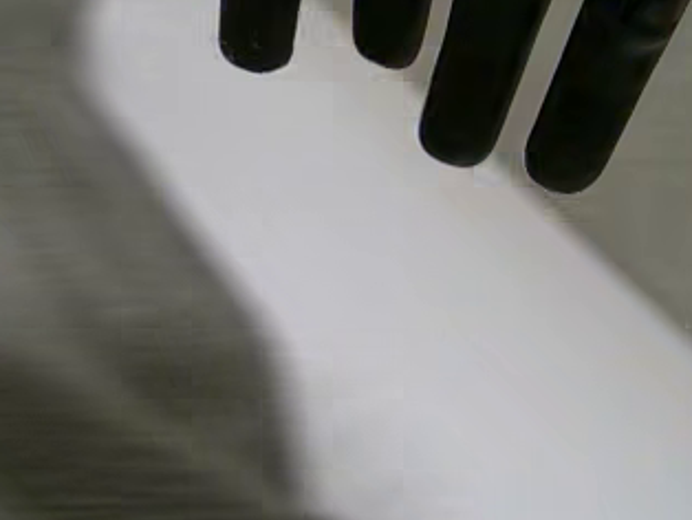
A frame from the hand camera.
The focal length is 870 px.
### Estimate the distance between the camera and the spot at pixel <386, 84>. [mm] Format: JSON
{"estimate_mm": 706}

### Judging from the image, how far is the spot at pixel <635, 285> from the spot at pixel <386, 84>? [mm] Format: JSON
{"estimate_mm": 246}

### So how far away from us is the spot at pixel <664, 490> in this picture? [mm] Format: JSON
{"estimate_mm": 497}

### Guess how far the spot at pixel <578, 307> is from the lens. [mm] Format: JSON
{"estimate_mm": 599}

